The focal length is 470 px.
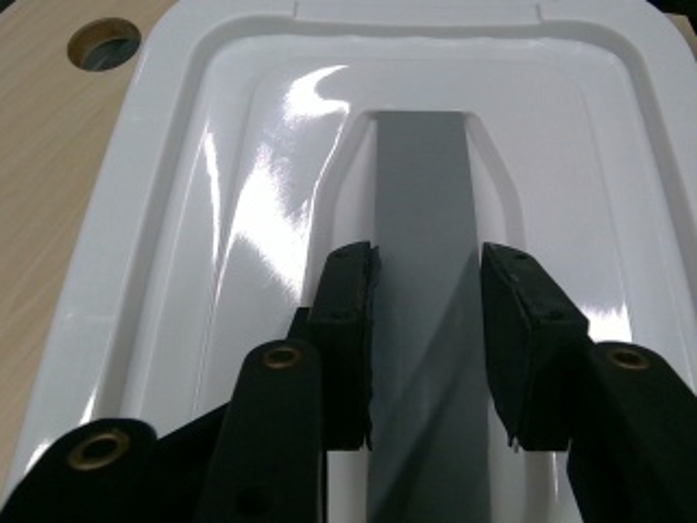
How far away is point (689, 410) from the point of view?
0.180ft

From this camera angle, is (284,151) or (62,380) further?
(284,151)

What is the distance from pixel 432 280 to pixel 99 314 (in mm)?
70

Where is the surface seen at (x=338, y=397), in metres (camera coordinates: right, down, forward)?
(-0.001, 0.022, 0.077)

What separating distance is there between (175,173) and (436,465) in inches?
3.82

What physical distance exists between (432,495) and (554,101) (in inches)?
4.47

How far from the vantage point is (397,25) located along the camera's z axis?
150 millimetres

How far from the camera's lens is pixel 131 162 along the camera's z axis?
12.3 cm

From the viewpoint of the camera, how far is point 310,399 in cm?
6.2

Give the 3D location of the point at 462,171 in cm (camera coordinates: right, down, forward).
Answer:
(2.6, -2.1, 10.7)

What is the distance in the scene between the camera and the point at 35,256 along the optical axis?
27.7 cm

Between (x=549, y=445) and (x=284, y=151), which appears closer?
(x=549, y=445)

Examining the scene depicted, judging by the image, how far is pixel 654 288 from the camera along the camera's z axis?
10.2 cm

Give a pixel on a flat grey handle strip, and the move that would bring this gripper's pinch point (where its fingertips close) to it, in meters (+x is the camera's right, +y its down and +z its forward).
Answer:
(421, 197), offset (-0.003, -0.022, -0.010)

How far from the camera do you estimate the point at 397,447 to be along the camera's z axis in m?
0.086

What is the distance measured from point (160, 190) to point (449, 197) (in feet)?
0.233

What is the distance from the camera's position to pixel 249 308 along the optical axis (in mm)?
109

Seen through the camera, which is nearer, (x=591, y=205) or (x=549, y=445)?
(x=549, y=445)
